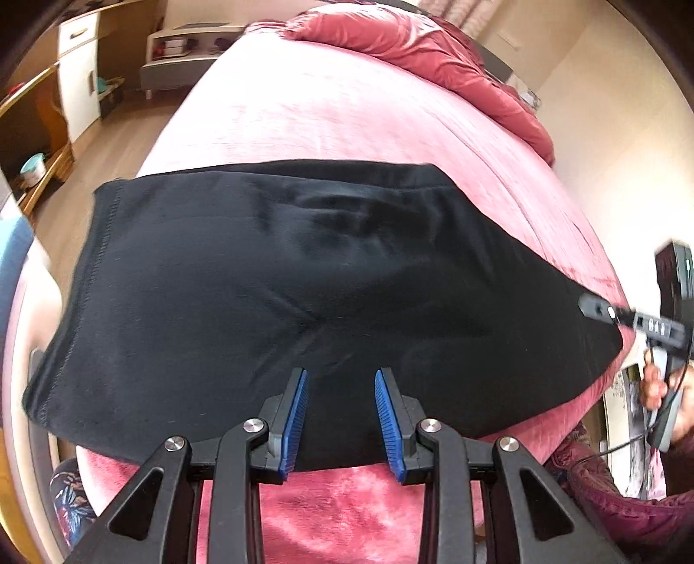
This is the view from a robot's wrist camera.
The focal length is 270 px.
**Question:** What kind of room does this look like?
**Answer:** It looks like a bedroom.

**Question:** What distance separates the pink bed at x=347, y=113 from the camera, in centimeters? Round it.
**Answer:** about 31cm

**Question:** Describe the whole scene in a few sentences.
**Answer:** A piece of black fabric, possibly a garment, is spread out on a bed with pink covers. Black gripper jaws with blue inner pads are in the foreground, and a hand at the right holds another device whose gripper is at the fabric's edge. Furniture and a wood-look floor can be seen in the background on the left.

